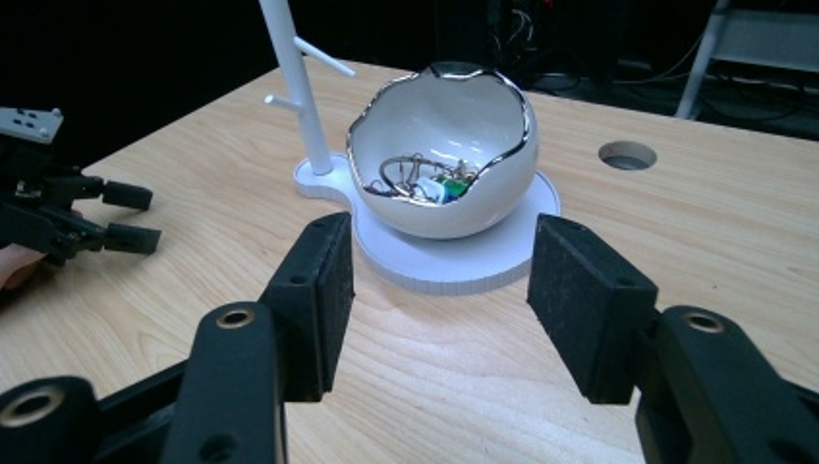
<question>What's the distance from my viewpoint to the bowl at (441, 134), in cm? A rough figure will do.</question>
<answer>36 centimetres</answer>
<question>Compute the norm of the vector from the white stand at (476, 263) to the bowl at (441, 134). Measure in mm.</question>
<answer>123 millimetres</answer>
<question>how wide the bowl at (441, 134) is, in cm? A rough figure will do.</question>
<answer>13 centimetres</answer>
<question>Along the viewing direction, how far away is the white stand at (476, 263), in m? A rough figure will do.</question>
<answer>0.30 metres</answer>
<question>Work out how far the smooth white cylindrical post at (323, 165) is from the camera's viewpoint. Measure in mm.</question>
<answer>405 millimetres</answer>
